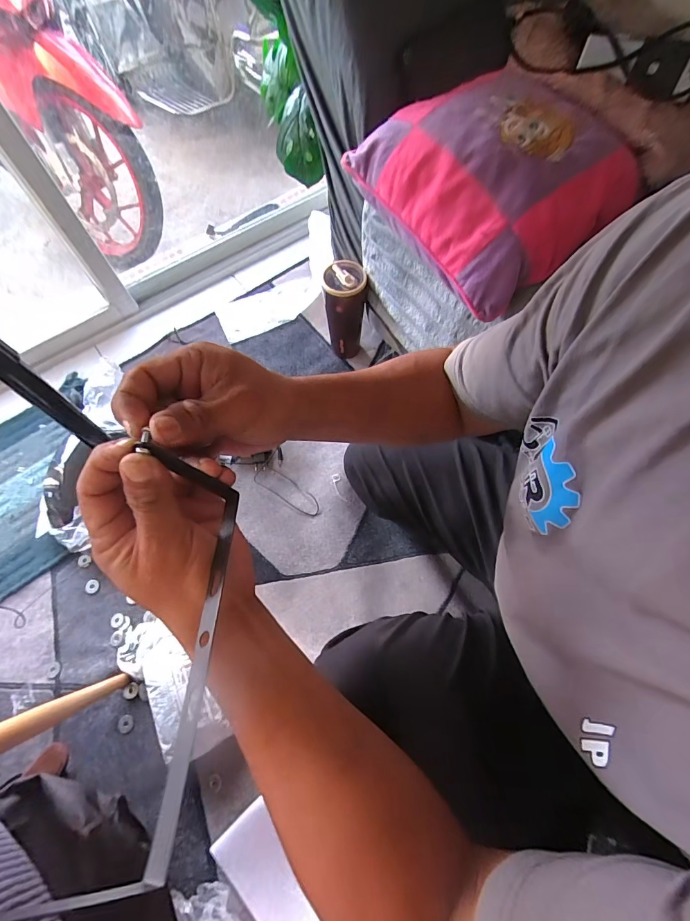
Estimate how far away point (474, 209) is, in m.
0.493
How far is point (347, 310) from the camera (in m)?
0.837
